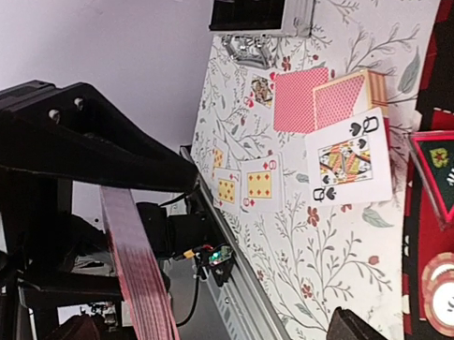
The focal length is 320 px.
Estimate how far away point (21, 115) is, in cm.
10.1
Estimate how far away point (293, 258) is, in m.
0.317
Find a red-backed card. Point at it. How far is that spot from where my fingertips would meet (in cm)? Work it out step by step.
Where the fingertips would meet: at (210, 333), depth ≈ 9.3 cm
Red-backed card: at (293, 110), depth ≈ 31.6 cm
Ahead = object depth − fingertip depth = 31.6 − 9.3 = 22.3 cm
Right of the fingertips ≈ 8.8 cm
Down from the fingertips ≈ -11.4 cm
Total distance = √(ahead² + right² + down²) = √(22.3² + 8.8² + (-11.4)²) = 26.5 cm
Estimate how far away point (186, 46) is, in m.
0.580
